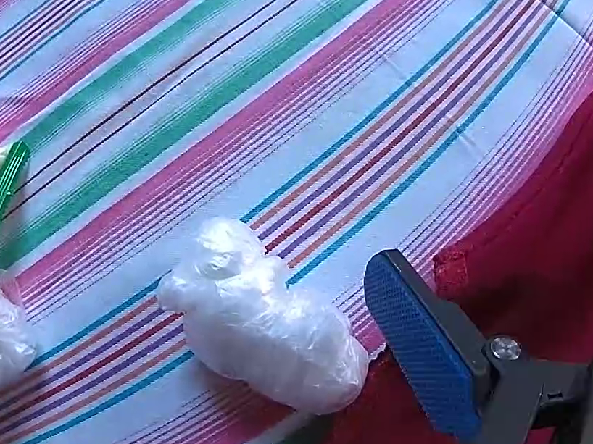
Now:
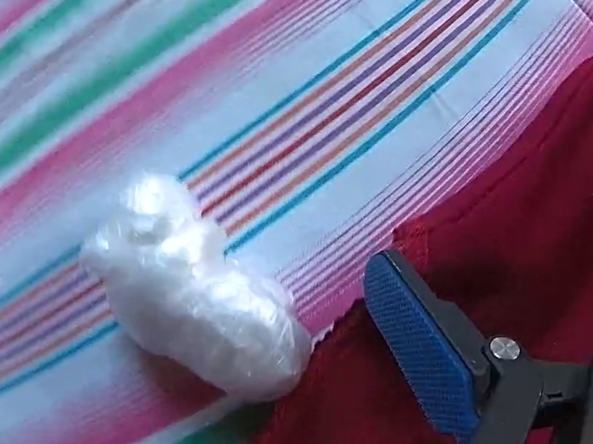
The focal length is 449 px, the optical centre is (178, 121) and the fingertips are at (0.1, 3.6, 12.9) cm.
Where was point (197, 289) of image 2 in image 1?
[271, 313]
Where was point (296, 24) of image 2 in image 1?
[335, 80]
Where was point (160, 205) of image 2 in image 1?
[233, 243]
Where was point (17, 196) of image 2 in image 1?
[84, 245]
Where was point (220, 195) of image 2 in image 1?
[279, 235]
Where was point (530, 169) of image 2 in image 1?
[548, 194]
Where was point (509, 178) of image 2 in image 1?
[531, 203]
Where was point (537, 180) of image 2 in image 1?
[555, 202]
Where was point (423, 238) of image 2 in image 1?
[458, 262]
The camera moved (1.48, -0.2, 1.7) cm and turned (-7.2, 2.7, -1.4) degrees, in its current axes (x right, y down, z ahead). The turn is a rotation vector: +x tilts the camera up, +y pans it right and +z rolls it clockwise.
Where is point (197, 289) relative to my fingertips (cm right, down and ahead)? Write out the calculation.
In image 1: (271, 313)
Lens distortion: too large to triangulate
Depth ~ 10.9 cm
Right of the camera ~ 0.5 cm
Down from the camera ~ 4.3 cm
From the fingertips = (right, down, depth) - fingertips = (0.5, 4.3, 10.9) - (0.1, 3.6, 12.9) = (0.4, 0.7, -2.0) cm
Between the fingers? yes
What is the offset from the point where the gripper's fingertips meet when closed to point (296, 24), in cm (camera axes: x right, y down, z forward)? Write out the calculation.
In image 1: (335, 80)
Lens distortion: too large to triangulate
Depth ~ 17.0 cm
Right of the camera ~ 4.7 cm
Down from the camera ~ -3.9 cm
From the fingertips = (right, down, depth) - fingertips = (4.7, -3.9, 17.0) - (0.1, 3.6, 12.9) = (4.6, -7.5, 4.1) cm
Between the fingers? no
